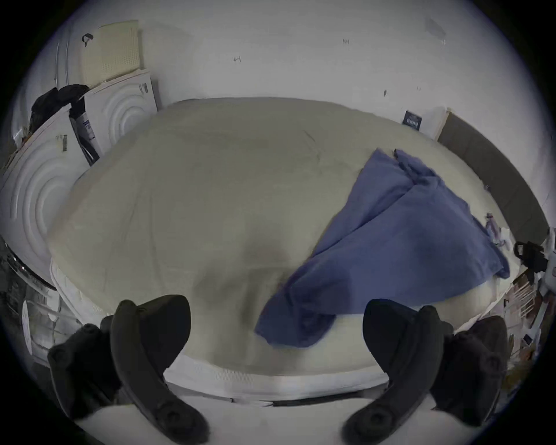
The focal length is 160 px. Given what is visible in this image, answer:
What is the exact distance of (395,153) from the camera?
0.364m

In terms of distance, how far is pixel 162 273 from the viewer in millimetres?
163

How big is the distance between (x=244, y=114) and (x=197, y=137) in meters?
0.218

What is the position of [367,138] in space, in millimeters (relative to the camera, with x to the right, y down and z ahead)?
(289, -277, 440)

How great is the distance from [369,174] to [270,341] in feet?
1.048

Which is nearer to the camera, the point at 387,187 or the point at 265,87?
the point at 387,187

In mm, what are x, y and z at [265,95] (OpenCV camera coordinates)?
(-83, -813, 838)

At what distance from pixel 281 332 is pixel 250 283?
6.1 cm

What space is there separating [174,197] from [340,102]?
3.654 feet

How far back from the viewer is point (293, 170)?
28.5 cm

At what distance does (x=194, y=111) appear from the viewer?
55.1 cm

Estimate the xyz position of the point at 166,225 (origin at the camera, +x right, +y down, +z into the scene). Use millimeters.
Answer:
(-163, 3, 203)

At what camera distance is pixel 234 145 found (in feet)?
1.100

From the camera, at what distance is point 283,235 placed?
206 mm

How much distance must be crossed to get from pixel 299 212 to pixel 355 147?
29.7 cm

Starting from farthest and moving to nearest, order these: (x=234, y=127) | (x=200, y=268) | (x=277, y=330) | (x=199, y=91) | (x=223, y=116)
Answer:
(x=199, y=91) > (x=223, y=116) > (x=234, y=127) > (x=200, y=268) > (x=277, y=330)

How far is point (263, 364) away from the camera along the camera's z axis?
4.76 inches

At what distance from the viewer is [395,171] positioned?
0.953 ft

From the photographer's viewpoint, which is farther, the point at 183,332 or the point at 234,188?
the point at 234,188

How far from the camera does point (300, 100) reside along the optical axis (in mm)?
769

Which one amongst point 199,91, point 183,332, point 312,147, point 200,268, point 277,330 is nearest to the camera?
point 183,332

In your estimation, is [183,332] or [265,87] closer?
[183,332]

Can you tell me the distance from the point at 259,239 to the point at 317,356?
148mm
